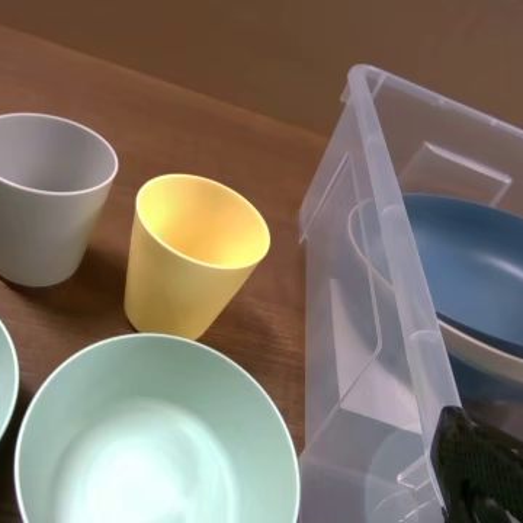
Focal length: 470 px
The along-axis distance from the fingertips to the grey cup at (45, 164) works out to 22.0 centimeters.
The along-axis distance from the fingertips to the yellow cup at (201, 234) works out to 20.7 centimeters.
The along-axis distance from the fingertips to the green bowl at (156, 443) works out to 10.6 centimeters.
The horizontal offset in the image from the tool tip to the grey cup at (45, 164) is 10.3 centimeters to the left.
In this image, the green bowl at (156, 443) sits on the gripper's left.
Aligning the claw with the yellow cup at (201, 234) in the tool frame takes 0.6 centimeters to the left and 4.4 centimeters down.
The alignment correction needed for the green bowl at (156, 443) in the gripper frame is 2.8 centimeters to the left and 11.9 centimeters down.
